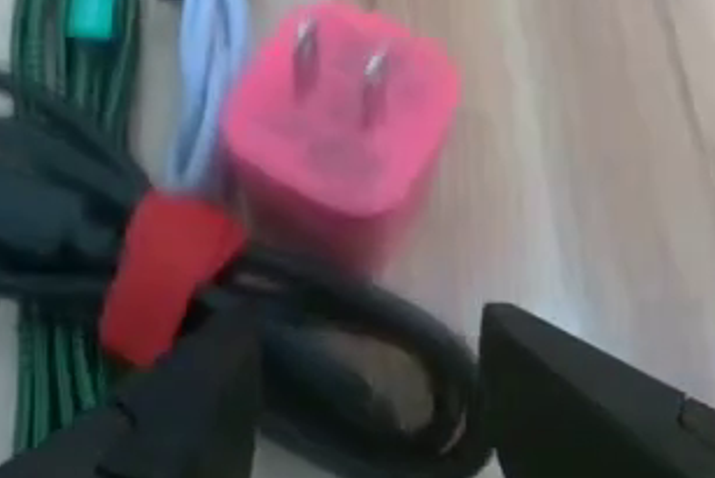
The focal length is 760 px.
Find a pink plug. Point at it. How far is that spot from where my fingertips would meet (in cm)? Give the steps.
Where the fingertips would meet: pixel (376, 332), depth ~ 10.9 cm
Pink plug: pixel (341, 103), depth ~ 12.7 cm
Ahead = object depth - fingertip depth = 12.7 - 10.9 = 1.8 cm
Right of the fingertips ~ -0.4 cm
Down from the fingertips ~ -3.5 cm
Distance = sqrt(ahead**2 + right**2 + down**2) = sqrt(1.8**2 + (-0.4)**2 + (-3.5)**2) = 4.0 cm
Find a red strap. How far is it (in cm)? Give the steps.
Location: (182, 243)
Opposite edges: (103, 347), (206, 202)
Size in the image = sqrt((206 - 103)**2 + (347 - 202)**2) = 178 px
Physical size ~ 3.0 cm
Distance from the camera = focal length * physical size / size in the image = 760 * 3.0 / 178 = 12.8 cm
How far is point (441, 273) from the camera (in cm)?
15.5
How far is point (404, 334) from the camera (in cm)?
13.1
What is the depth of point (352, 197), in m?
0.122
